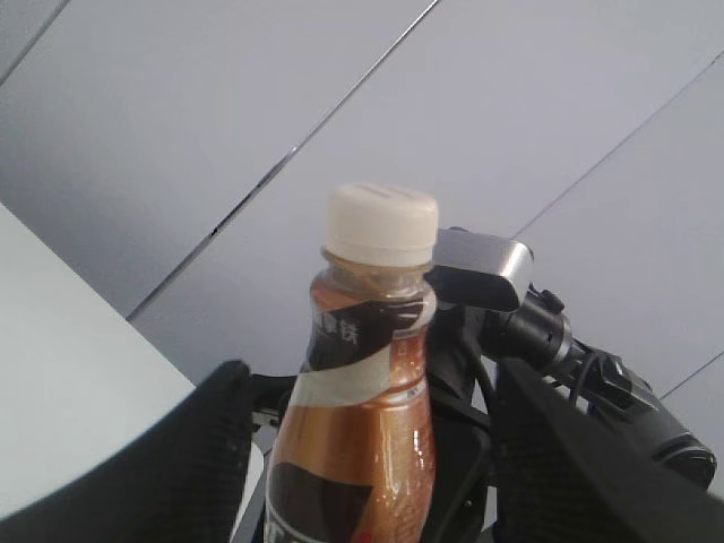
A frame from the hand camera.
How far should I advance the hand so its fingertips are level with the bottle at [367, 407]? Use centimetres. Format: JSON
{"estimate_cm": 2.2}

